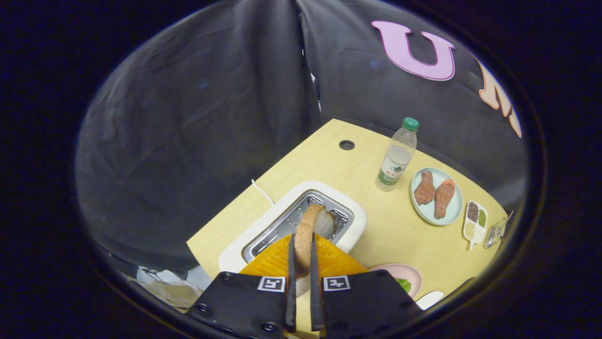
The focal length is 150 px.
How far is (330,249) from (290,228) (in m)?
0.09

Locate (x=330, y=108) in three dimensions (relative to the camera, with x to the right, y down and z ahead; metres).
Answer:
(0.124, -0.375, 0.676)

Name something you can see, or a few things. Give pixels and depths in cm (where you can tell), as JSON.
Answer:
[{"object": "pink plate", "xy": [410, 274]}, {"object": "clear water bottle", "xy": [397, 157]}, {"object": "pale blue plate", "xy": [451, 214]}, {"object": "white toaster", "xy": [352, 221], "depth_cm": 17.5}, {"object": "small white divided dish", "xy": [475, 223]}]

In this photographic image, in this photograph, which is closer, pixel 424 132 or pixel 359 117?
pixel 424 132

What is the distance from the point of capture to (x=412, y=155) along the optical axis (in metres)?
0.26

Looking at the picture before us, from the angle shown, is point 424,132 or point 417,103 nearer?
point 417,103

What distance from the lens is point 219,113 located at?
1.401 feet

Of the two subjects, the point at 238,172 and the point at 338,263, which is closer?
the point at 338,263

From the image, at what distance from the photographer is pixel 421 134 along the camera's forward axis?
0.47m

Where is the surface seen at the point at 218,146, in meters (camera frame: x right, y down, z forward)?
(-0.314, -0.120, 0.491)

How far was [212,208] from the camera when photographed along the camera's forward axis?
58.8 centimetres

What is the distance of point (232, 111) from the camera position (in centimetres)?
45.9

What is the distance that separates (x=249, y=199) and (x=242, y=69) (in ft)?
1.65

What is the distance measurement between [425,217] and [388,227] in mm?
107

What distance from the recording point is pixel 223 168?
21.52 inches

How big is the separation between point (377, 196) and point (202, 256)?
0.51 m

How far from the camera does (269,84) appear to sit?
49.3 centimetres

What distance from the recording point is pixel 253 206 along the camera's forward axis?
38.7 cm
